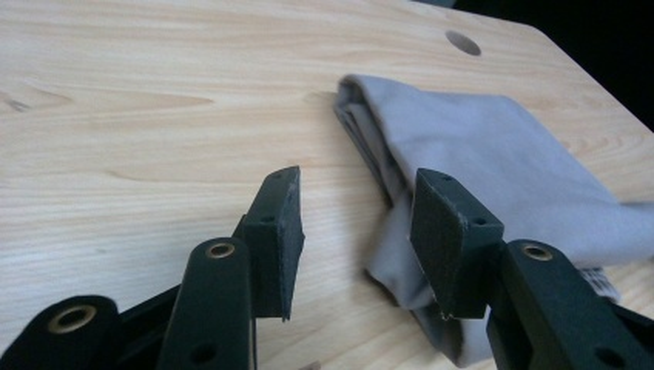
### I'm trying to figure out how much farther back pixel (x=605, y=108) is than pixel (x=304, y=213). Any idea?
0.254 m.

### I'm trying to figure out how much farther back pixel (x=403, y=26) is than pixel (x=316, y=215). Any idea?
0.190 m.

### I'm trying to figure out how much farther back pixel (x=201, y=124) is than pixel (x=0, y=142). Any idea?
0.045 m.

### how far pixel (x=316, y=215) from pixel (x=0, y=142)
0.151 m.

### how far between pixel (x=403, y=26) and pixel (x=201, y=124)
0.279 m.

### Tell me the distance between the camera and pixel (x=383, y=150).
0.207 m.

